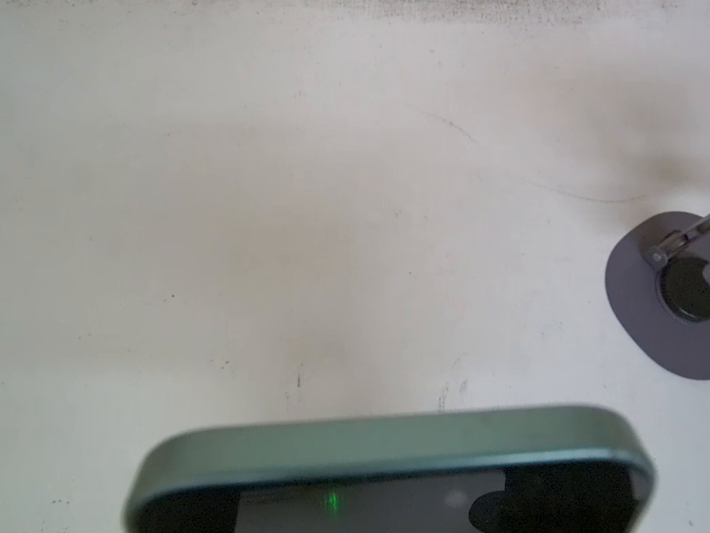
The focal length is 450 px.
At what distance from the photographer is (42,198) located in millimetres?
273

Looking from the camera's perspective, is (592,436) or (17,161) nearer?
(592,436)

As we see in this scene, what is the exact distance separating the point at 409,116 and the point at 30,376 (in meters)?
0.24

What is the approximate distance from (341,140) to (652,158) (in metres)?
0.18

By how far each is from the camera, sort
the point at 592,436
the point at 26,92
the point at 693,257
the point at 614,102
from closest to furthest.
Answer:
1. the point at 592,436
2. the point at 693,257
3. the point at 614,102
4. the point at 26,92

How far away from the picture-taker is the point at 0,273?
260 mm

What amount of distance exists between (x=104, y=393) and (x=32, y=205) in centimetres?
11.2

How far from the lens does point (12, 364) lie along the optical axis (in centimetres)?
24.3

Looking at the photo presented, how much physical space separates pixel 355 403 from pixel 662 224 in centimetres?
19.2

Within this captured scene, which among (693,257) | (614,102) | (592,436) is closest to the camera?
(592,436)

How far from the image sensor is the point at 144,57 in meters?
0.30

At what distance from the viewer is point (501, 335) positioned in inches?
8.92

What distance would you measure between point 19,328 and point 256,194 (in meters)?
0.14

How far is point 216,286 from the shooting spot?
0.25m

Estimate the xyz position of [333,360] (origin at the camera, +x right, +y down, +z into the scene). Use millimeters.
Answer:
(-10, 45, 230)

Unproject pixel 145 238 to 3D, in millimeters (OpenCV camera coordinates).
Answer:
(-111, -13, 260)

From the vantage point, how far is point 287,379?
0.23 meters

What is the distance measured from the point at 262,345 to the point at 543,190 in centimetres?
17.4

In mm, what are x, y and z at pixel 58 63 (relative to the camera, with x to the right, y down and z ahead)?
(-179, -115, 304)

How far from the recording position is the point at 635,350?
0.22 metres

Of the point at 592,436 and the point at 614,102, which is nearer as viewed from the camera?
the point at 592,436

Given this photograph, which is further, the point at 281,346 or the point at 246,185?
the point at 246,185

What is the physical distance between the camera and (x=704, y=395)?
208mm
